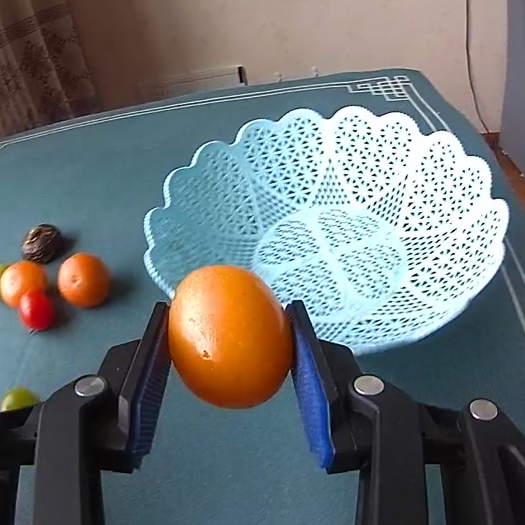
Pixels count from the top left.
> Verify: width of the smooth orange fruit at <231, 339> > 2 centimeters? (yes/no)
yes
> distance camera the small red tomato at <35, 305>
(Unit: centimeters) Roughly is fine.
25 centimeters
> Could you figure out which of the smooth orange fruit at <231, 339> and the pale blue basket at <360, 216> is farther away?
the pale blue basket
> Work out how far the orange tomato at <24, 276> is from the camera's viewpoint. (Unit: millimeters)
267 millimeters
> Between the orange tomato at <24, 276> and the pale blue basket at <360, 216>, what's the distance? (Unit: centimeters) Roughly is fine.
26 centimeters
